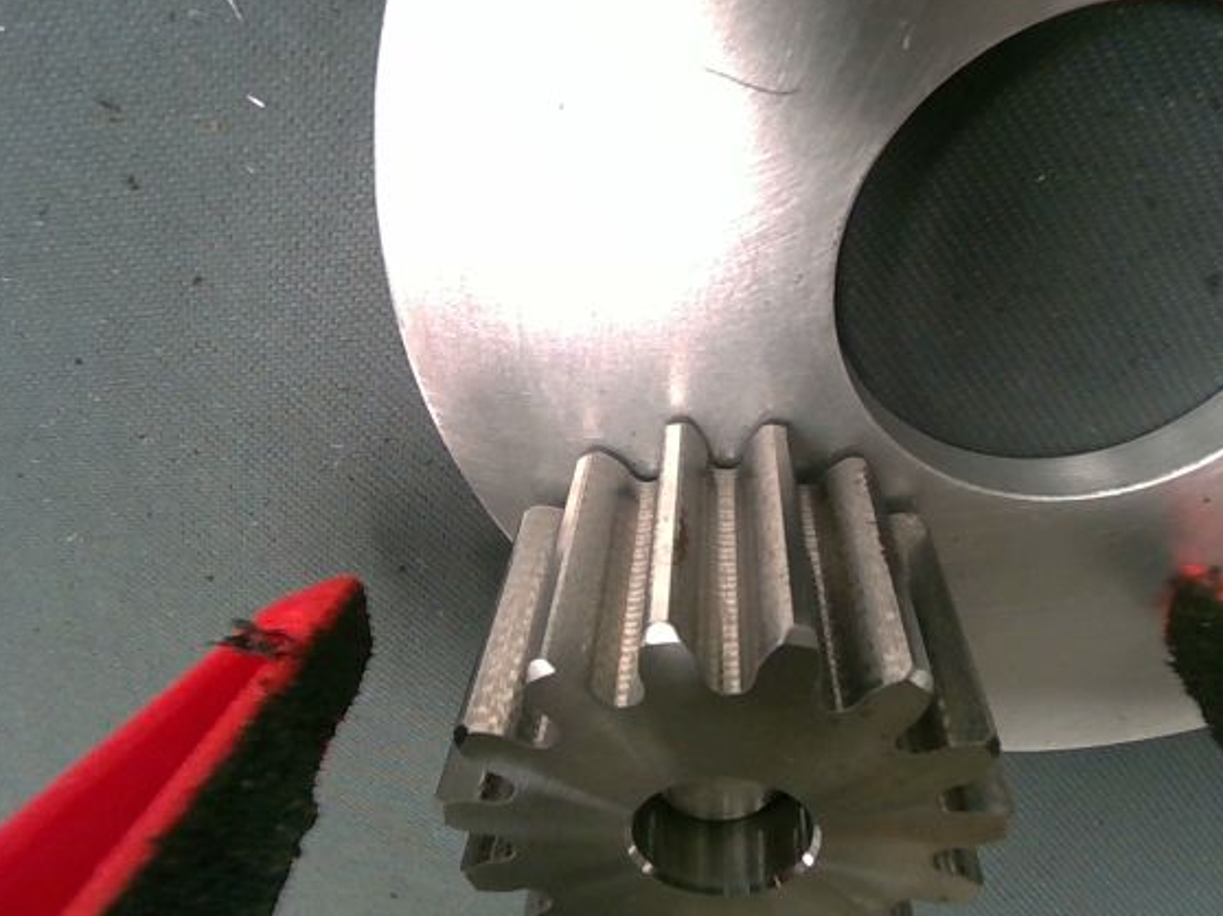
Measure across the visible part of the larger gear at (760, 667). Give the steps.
Actual span ~ 4.3 cm
Opposite edges: (478, 667), (969, 667)
Span in pixels = 969 - 478 = 491 px
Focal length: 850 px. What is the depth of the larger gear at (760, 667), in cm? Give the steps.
Depth = focal length * actual span / span in pixels = 850 * 4.3 / 491 = 7.4 cm
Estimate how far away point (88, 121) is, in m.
0.082
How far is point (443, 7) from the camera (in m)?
0.069
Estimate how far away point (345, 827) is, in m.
0.142
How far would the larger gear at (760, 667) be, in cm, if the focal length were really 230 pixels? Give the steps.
Depth = focal length * actual span / span in pixels = 230 * 4.3 / 491 = 2.0 cm
